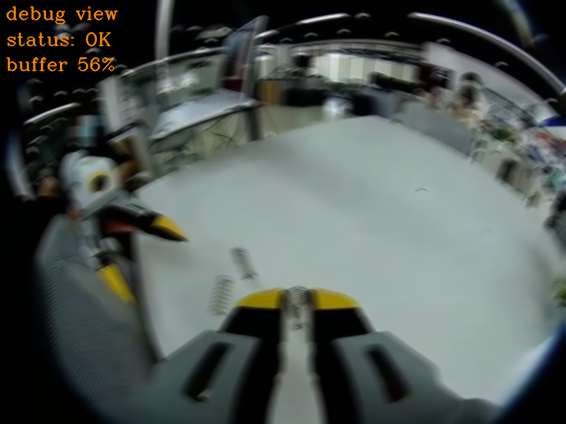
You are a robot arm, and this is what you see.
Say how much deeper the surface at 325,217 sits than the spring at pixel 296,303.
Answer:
It's 204 millimetres deeper.
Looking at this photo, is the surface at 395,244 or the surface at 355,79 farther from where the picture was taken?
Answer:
The more distant is the surface at 355,79.
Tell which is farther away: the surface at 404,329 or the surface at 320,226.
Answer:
The surface at 320,226 is more distant.
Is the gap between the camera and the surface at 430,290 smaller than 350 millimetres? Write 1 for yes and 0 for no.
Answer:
1
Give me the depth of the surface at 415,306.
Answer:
184 millimetres.
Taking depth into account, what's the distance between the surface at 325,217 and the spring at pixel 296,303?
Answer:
Around 216 millimetres, point to point.
